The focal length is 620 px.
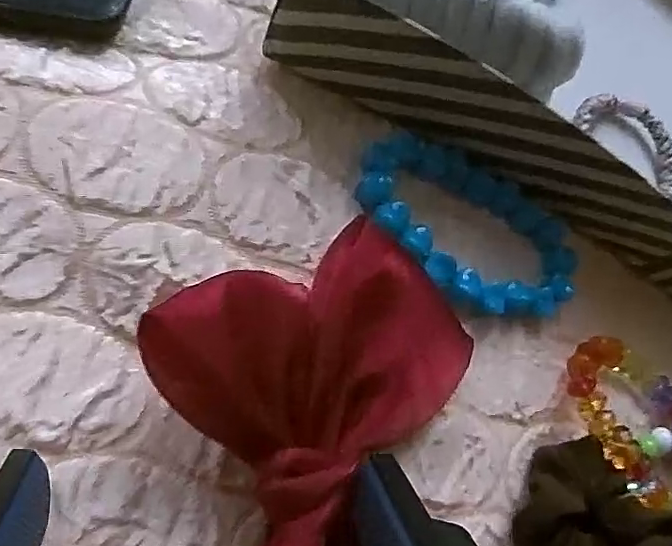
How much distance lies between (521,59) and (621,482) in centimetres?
11.3

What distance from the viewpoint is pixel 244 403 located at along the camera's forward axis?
0.113 m

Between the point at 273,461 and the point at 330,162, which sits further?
the point at 330,162

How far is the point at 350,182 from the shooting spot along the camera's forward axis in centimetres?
16.4

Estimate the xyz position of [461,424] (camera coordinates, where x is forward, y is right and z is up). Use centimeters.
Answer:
(15.5, 3.3, -3.8)

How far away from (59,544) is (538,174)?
0.520 feet

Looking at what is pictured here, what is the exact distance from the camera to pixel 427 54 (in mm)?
149

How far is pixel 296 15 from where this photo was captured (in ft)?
0.490

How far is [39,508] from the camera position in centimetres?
10.1

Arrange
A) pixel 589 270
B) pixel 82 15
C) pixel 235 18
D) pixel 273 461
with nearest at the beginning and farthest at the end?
pixel 273 461 → pixel 82 15 → pixel 235 18 → pixel 589 270

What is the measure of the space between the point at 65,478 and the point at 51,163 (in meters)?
0.073

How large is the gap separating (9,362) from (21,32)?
90 mm

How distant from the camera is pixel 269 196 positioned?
153mm

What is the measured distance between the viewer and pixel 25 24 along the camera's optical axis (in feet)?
0.462

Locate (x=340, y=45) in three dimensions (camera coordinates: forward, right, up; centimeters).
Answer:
(15.5, 0.3, 6.0)

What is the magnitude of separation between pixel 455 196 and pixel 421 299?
0.043 m

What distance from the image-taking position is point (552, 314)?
17.8 cm

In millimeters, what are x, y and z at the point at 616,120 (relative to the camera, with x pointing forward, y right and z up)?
(226, 115, 61)

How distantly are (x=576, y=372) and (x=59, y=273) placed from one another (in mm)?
142

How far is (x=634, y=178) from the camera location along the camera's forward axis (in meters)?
0.161

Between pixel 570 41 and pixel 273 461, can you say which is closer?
pixel 273 461

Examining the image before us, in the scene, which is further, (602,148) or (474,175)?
(474,175)

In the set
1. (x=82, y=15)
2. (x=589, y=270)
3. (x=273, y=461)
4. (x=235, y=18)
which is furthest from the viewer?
(x=589, y=270)
